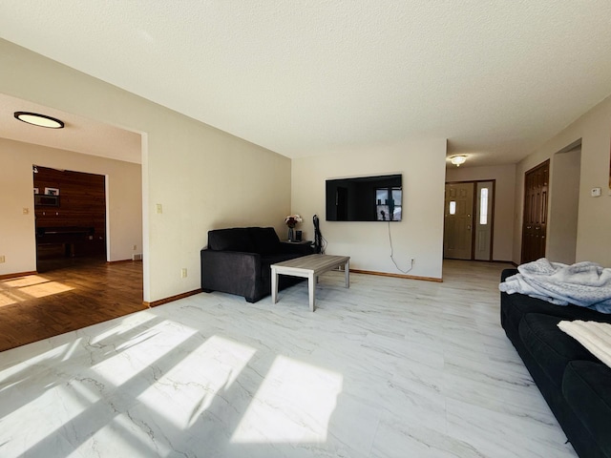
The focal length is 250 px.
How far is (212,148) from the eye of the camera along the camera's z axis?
3.64 meters

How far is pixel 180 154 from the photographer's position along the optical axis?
3191 millimetres

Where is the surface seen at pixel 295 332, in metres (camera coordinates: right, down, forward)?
(-0.09, 0.94, 2.26)

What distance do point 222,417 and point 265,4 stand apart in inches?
92.7

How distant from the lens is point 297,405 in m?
1.39

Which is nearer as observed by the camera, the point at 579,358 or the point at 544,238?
the point at 579,358

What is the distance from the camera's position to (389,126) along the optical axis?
136 inches

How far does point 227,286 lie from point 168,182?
1.50 m

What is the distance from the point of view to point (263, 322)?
96.9 inches

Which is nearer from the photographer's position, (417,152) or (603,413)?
(603,413)

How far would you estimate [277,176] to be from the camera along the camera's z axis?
5.05 m

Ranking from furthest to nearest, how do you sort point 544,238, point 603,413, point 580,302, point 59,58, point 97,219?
1. point 97,219
2. point 544,238
3. point 59,58
4. point 580,302
5. point 603,413

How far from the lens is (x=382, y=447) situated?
113cm

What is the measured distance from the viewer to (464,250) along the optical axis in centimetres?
625

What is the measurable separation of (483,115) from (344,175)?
232 cm

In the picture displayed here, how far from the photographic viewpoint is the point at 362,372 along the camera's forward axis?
66.2 inches

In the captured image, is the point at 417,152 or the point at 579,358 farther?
the point at 417,152

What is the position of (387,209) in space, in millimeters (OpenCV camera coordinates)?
(1454, -349, 4414)

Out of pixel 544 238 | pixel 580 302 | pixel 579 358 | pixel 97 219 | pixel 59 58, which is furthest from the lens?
pixel 97 219

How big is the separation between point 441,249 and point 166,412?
4.09m

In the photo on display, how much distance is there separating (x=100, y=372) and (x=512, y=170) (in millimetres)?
7730

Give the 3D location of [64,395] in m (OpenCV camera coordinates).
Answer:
(-1.39, 0.96, 1.43)

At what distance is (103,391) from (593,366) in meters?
2.40
